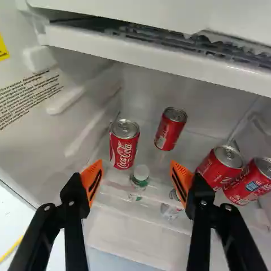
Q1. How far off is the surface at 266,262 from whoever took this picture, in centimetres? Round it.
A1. about 22 centimetres

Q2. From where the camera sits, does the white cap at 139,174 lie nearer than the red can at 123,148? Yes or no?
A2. no

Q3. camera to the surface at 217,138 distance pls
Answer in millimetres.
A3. about 445 millimetres

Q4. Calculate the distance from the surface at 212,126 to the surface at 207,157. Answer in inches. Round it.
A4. about 9 inches

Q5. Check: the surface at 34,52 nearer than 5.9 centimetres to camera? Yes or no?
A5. no

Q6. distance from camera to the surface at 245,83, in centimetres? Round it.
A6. about 11 centimetres

